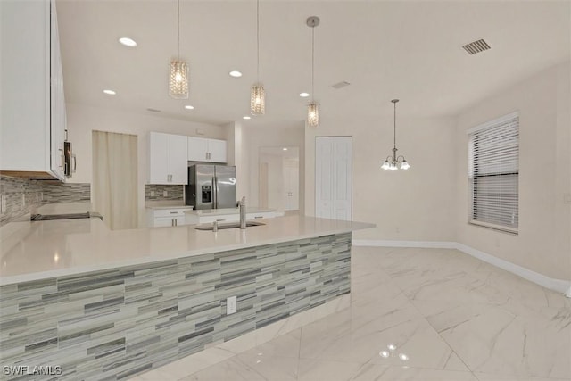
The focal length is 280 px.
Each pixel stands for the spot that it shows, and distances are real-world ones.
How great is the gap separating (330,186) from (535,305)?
3624mm

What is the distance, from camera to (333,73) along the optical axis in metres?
3.41

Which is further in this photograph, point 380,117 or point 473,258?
point 380,117

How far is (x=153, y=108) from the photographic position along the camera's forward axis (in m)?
4.90

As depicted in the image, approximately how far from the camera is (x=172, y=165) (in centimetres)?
535

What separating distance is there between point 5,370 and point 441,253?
5.64 m

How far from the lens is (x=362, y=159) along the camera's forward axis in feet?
18.9

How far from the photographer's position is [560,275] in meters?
3.27

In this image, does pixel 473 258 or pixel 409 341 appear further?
pixel 473 258

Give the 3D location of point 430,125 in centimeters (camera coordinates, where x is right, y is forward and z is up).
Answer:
(290, 554, 130)

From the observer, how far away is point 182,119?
571cm

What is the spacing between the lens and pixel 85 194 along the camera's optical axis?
15.6ft

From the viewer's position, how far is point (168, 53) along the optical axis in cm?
291

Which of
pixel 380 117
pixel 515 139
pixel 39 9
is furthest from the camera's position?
pixel 380 117

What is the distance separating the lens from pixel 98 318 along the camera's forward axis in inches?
58.4

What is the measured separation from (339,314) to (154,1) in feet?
10.2

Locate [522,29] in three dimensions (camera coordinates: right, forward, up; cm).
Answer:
(214, 250, 145)

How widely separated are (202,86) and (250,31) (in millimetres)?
1625

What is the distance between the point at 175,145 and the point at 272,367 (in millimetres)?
4546

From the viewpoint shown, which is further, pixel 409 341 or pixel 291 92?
pixel 291 92

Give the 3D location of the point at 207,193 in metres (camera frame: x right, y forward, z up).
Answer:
(-1.50, 5.30, -0.05)

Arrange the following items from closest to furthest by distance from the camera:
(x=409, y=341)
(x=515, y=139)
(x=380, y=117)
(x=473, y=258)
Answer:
(x=409, y=341) < (x=515, y=139) < (x=473, y=258) < (x=380, y=117)

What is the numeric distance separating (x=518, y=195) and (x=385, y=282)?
2314 millimetres
